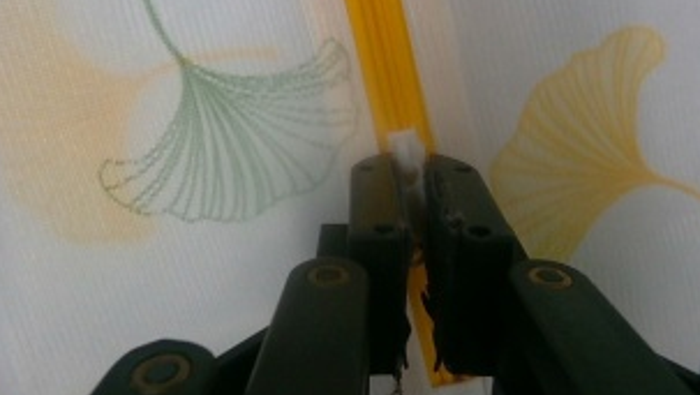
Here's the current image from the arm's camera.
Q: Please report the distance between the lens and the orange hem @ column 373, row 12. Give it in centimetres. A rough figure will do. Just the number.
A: 12
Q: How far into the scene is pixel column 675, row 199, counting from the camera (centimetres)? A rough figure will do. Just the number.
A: 13
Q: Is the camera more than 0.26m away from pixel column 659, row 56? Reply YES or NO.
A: NO
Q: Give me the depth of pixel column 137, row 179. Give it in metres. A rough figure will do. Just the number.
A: 0.12
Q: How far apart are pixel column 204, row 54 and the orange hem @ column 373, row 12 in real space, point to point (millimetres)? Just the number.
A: 41
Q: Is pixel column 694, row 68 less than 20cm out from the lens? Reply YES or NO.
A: YES
